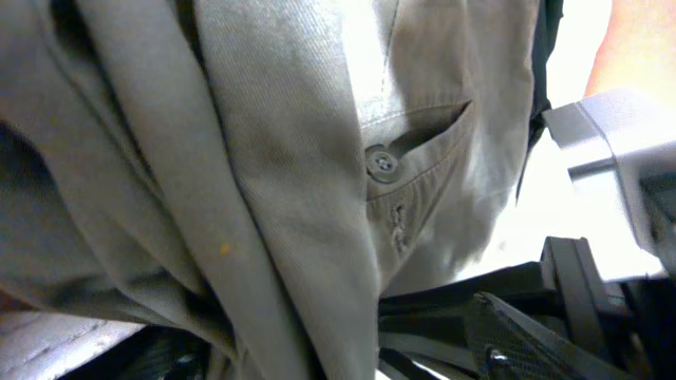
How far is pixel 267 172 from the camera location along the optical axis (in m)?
0.07

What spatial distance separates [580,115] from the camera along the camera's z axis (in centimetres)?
9.0

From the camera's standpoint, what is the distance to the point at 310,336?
0.08 meters

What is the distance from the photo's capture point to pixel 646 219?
74mm

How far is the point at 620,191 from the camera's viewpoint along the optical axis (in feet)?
0.24

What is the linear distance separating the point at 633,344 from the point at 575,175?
6.4 centimetres

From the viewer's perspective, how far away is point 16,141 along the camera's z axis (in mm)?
61

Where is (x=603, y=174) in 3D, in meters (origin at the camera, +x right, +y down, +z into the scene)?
(0.058, -0.003, 0.075)

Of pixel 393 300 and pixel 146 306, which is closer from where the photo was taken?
pixel 146 306

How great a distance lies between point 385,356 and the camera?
0.453 feet

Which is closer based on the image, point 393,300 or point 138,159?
point 138,159

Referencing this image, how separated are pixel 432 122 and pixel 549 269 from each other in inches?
2.87

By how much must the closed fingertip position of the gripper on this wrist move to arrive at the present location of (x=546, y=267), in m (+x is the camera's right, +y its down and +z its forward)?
(0.077, -0.005, 0.031)

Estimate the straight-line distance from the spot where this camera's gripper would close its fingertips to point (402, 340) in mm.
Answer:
47

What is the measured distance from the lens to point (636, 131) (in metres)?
0.07

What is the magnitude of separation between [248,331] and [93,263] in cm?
3.6

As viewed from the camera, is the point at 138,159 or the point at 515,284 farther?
the point at 515,284

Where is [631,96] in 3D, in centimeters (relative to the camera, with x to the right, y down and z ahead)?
(7.5, -2.4, 8.8)

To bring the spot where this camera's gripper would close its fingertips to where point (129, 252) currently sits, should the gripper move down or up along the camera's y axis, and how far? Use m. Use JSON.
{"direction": "up", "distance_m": 0.020}

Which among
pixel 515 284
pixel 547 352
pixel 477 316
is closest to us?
pixel 547 352

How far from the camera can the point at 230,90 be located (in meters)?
0.07

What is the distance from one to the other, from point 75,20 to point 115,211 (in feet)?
0.12

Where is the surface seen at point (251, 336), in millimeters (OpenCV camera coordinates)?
(-19, 31, 72)

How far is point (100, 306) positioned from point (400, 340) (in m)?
0.10

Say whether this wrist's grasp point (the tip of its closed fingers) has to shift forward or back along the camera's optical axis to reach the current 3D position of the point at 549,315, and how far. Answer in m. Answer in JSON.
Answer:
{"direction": "forward", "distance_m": 0.020}

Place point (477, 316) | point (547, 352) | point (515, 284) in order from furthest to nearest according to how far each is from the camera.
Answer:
point (515, 284)
point (477, 316)
point (547, 352)
